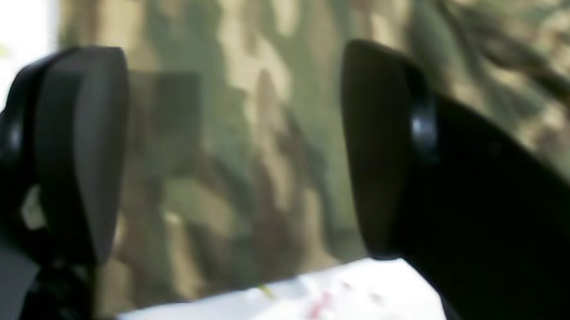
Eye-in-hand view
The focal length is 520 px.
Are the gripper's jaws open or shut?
Open
How far does the camera sit from the point @ (207, 35)?
19.1 cm
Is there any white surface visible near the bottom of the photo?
Yes, a white surface with some coloured marks shows along the bottom.
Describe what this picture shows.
A blurry close-up of camouflage-patterned fabric on a white surface with a few coloured marks, with a dark gripper jaw on each side.
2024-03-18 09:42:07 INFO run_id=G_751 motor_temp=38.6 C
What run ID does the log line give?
G_751
